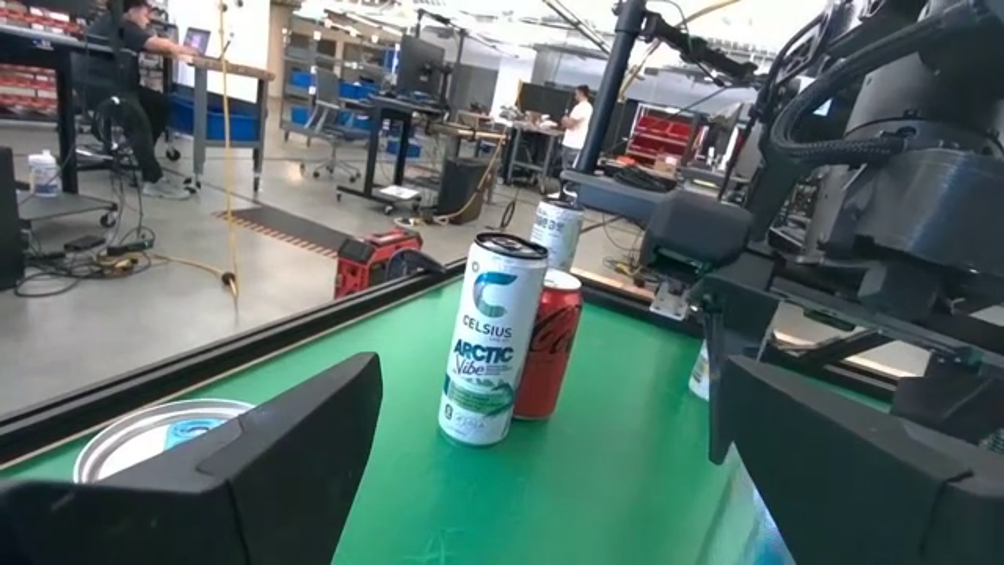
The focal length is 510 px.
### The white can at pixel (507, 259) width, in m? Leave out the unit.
0.053

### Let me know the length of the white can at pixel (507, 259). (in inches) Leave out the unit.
6.1

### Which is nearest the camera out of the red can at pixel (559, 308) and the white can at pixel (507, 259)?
white can

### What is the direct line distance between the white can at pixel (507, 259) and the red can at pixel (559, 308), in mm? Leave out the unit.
86

